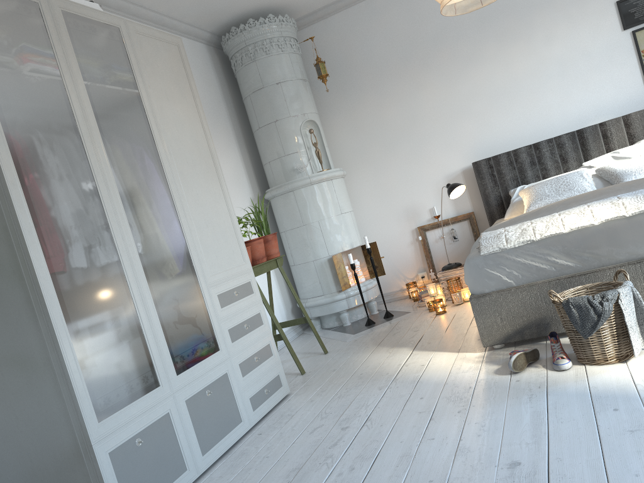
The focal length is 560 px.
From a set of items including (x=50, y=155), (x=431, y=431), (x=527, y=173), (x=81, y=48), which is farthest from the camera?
(x=527, y=173)

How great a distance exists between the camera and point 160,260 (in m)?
3.43

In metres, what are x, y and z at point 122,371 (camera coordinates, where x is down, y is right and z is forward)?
(0.67, -1.10, 3.09)

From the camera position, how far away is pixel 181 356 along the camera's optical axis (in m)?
3.33

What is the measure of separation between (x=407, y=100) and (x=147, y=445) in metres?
3.87

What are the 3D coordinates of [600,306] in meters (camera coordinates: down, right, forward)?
(0.22, 1.13, 2.26)

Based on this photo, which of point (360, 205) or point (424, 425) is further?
point (360, 205)

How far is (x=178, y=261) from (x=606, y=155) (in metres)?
3.37

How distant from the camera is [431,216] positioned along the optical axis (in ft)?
16.9

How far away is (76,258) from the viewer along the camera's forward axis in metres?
3.24

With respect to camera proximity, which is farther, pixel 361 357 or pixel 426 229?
pixel 426 229

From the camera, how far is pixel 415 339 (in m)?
3.69

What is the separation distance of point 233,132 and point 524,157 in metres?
2.53

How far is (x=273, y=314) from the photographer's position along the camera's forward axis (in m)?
3.71

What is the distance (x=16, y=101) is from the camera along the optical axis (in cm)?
363

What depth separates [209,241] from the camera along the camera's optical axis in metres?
2.96

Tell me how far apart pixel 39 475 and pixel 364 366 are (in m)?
1.88

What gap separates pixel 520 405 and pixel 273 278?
3097 mm

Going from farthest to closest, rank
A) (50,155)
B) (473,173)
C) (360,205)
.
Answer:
(360,205), (473,173), (50,155)

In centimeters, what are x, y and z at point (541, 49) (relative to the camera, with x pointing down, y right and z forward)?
(-168, 182, 462)

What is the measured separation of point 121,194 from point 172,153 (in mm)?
1013

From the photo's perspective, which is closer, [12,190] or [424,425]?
[12,190]

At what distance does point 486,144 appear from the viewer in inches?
193
